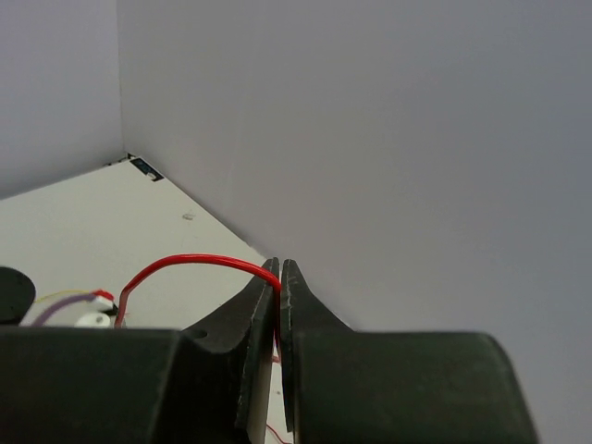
- the point at (250, 304) camera distance: 9.4 cm
- the point at (104, 133) camera distance: 95.0 cm
- the point at (487, 270) camera distance: 56.2 cm
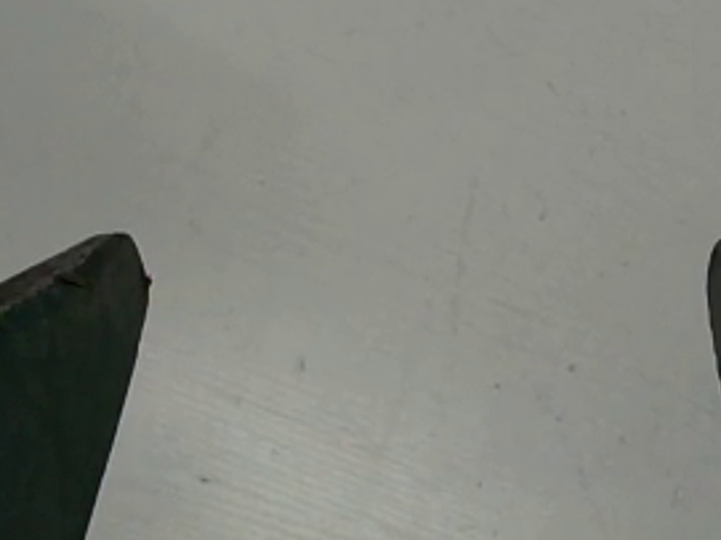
- the point at (371, 184) camera distance: 41.7 cm
- the point at (208, 498) camera distance: 37.7 cm
- the point at (472, 57) camera distance: 44.2 cm
